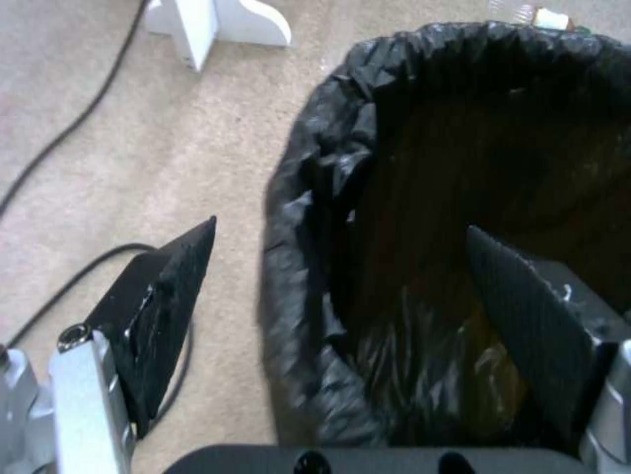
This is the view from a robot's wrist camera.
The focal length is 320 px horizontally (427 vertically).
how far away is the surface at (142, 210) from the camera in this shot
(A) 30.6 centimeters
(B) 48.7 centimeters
(B) 48.7 centimeters
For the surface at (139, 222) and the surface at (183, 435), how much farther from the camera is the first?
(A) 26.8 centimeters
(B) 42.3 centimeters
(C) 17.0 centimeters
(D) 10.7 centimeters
(D) 10.7 centimeters
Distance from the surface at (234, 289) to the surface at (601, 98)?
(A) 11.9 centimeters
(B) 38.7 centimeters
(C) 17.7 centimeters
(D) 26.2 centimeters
(B) 38.7 centimeters
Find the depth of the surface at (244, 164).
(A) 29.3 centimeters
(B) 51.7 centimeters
(B) 51.7 centimeters
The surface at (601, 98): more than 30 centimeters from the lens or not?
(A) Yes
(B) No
(B) No
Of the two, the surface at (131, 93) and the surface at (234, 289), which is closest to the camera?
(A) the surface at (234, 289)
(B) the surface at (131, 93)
(A) the surface at (234, 289)
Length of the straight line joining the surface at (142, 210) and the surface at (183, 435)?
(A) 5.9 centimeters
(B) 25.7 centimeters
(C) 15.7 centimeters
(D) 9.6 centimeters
(B) 25.7 centimeters
